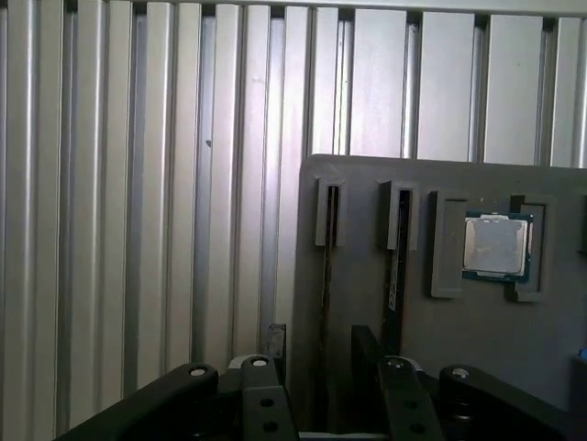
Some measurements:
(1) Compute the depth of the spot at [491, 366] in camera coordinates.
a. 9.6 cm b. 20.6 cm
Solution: b.
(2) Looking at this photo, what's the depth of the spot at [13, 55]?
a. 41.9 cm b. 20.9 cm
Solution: b.
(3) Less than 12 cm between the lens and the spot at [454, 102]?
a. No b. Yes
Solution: a.
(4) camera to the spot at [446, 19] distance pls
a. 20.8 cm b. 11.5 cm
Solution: a.
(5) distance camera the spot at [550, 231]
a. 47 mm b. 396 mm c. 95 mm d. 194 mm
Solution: d.
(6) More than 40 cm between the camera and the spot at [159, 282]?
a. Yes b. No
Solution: b.
